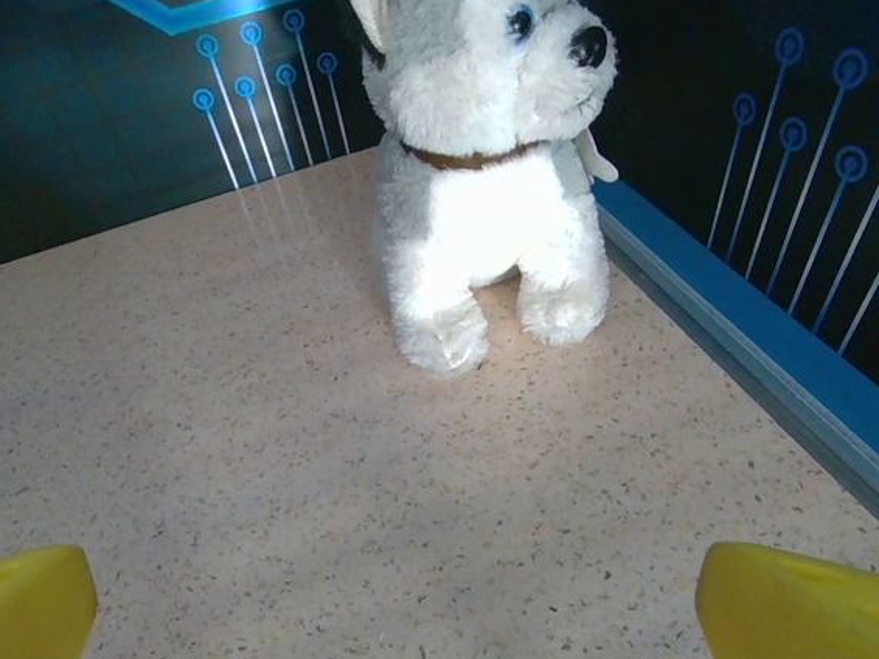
So how far away from us is the plush @ 491,69 in this picture? Use cm. A rough figure will do. 25
how much to nudge the hand left or right for the plush @ 491,69
Use cm. A rough figure will do. 4 to the right
